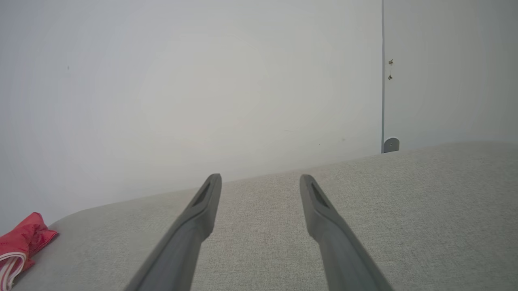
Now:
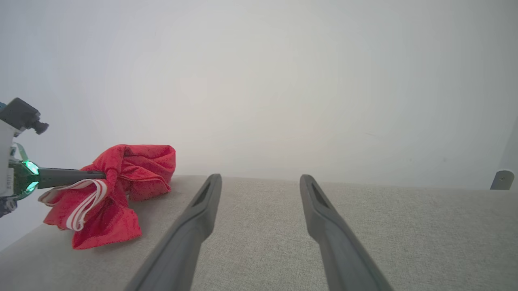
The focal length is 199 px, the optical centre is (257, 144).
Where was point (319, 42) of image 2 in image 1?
[225, 66]
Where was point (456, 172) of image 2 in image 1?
[354, 147]
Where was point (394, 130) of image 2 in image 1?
[301, 125]
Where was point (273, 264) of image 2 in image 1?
[207, 252]
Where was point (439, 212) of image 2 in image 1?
[324, 180]
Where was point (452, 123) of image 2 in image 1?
[339, 111]
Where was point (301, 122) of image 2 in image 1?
[229, 133]
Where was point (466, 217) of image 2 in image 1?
[341, 179]
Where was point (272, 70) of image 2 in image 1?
[192, 94]
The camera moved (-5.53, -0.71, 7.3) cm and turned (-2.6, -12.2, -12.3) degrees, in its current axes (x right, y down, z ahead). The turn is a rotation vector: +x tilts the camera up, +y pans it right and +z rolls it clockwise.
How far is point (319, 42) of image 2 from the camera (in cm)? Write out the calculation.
In image 1: (225, 66)
Lens distortion: small
Without the rotation = (225, 66) rotated by (2.6, 12.2, 12.3) degrees = (286, 55)
Parallax in x = 286 - 319 = -33 px
Pixels from centre = 286 - 257 = 29 px
Depth = (focal length * move right - pixels from centre * move ahead) / parallax = (199 * (-5.53) - 29 * 7.3) / (-33) = (-1100.47 - 211.7) / (-33) = -1312.17 / (-33) = 39.8 cm
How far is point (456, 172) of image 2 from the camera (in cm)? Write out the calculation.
In image 1: (354, 147)
Lens distortion: too large to triangulate
Depth by eye: about 41.0 cm
